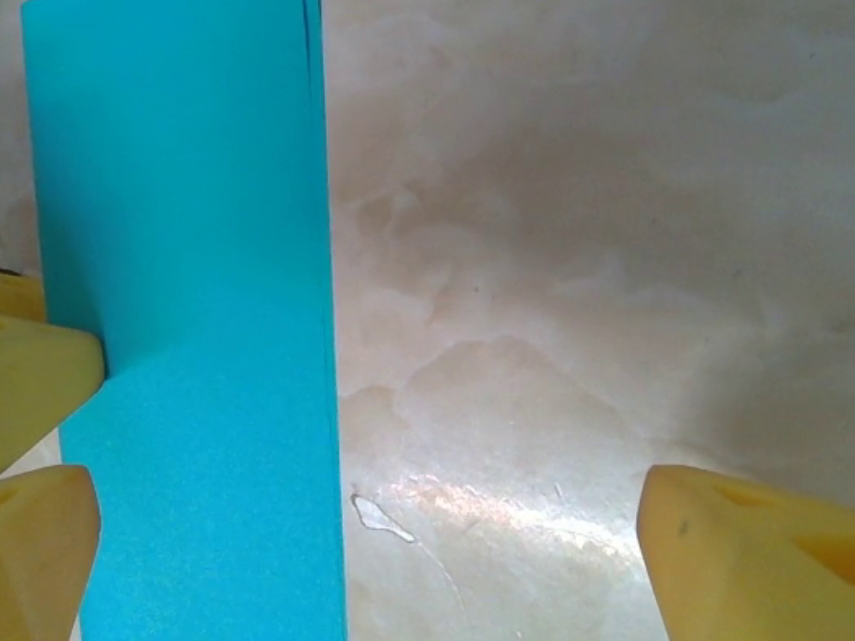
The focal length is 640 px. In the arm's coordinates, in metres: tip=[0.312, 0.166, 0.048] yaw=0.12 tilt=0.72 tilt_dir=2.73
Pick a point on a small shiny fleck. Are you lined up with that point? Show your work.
Small shiny fleck: at (382, 516)
Spot straight below the gripper: (489, 421)
Error right in the picture ≈ -0.026 m
Error up in the picture ≈ -0.028 m
Picture right, in the arm's axes = (cos(yaw), sin(yaw)) = (cos(0.12), sin(0.12)) = (0.993, 0.120)
Picture up, in the arm's axes = (-sin(yaw), cos(yaw)) = (-0.120, 0.993)
Move = error right × picture right + error up × picture up = -0.026 × (0.993, 0.120) + (-0.028) × (-0.120, 0.993) = (-0.022, -0.031) m
Target = tip + move = (0.312, 0.166) + (-0.022, -0.031) = (0.290, 0.135) m
Length of the move = √((-0.022)² + (-0.031)²) = 0.038 m
Lined up (within 0.02 m)? 0.038 ≥ 0.02, so no
